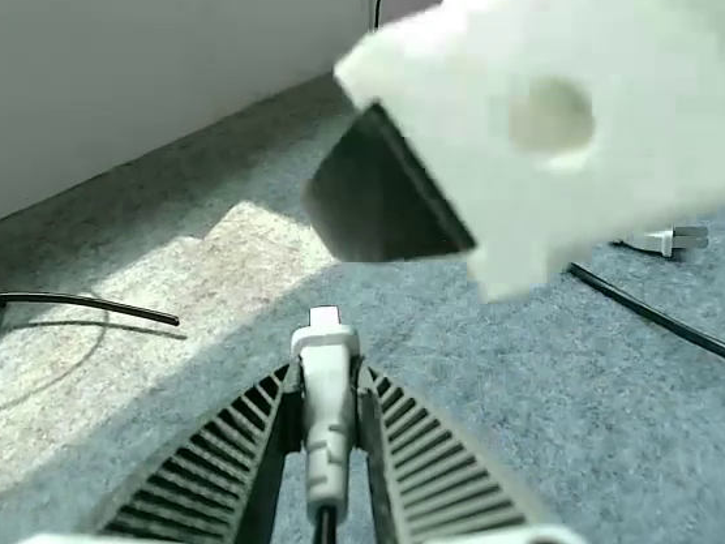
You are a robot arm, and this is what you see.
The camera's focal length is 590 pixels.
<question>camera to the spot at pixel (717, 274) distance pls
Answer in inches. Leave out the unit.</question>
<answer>13.7</answer>
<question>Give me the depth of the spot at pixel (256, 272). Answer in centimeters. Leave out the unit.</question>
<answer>41.6</answer>
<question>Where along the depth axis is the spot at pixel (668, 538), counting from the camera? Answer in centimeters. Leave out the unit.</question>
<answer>21.5</answer>
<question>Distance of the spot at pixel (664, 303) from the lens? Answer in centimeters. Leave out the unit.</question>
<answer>33.3</answer>
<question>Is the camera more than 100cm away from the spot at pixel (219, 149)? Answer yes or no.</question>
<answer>no</answer>
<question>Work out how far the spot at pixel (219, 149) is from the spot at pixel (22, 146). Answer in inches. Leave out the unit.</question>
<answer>7.8</answer>
